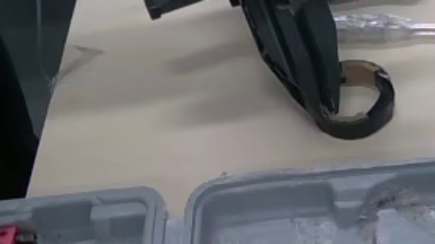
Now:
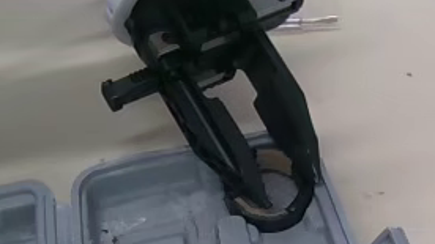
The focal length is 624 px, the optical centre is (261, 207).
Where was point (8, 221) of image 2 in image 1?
[116, 230]
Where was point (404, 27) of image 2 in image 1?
out of view
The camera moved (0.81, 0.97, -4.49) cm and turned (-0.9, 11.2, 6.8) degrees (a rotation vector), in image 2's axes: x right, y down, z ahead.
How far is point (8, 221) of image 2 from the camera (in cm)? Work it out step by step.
Same point in image 1: (116, 230)
Lens distortion: small
Corrected for the turn = (116, 230) rotated by (0.9, -11.2, -6.8) degrees = (-17, 247)
Shift in y = 247 - 221 = 26 px
Pixels from centre = 247 - 207 = 40 px
Depth = (focal length · move down - pixels from centre · move ahead) / shift = (624 · 0.97 - 40 · (-4.49)) / 26 = (605.28 - (-179.6)) / 26 = 784.88 / 26 = 30.2 cm
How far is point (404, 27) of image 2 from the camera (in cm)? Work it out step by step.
Same point in image 1: out of view, so can't triangulate
Depth ≈ 40.0 cm
